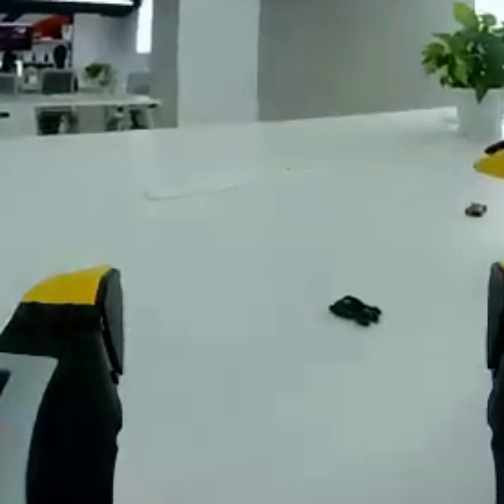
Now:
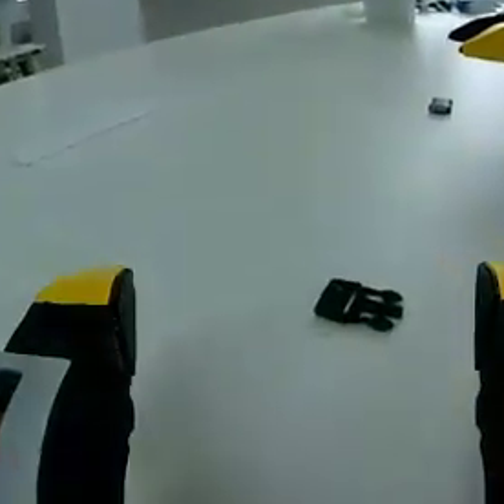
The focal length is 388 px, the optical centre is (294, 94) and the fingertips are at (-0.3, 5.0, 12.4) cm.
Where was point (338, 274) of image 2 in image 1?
[352, 294]
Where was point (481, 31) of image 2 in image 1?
[494, 153]
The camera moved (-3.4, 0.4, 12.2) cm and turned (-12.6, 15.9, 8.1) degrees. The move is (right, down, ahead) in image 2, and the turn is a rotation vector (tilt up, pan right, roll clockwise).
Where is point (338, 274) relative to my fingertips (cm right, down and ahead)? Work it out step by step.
Match in image 1: (352, 294)
Lens distortion: too large to triangulate
Depth ~ 15.6 cm
Right of the camera ~ 2.0 cm
Down from the camera ~ 7.9 cm
Offset = (right, down, depth) - fingertips = (2.0, 7.9, 15.6) - (-0.3, 5.0, 12.4) = (2.3, 2.9, 3.2) cm
If I closed now, would that point be between the fingertips? no
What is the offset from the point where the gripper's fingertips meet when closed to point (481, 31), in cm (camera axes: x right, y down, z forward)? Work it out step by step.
Match in image 1: (494, 153)
Lens distortion: too large to triangulate
Depth ~ 25.5 cm
Right of the camera ~ 13.5 cm
Down from the camera ~ -4.5 cm
Offset = (right, down, depth) - fingertips = (13.5, -4.5, 25.5) - (-0.3, 5.0, 12.4) = (13.8, -9.5, 13.1) cm
If I closed now, would that point be between the fingertips? no
